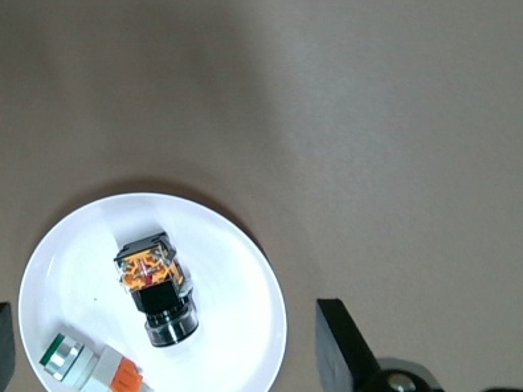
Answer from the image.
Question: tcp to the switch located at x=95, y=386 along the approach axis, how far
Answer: 16.2 cm

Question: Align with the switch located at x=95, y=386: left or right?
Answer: left

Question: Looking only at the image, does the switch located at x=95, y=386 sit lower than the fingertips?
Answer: yes

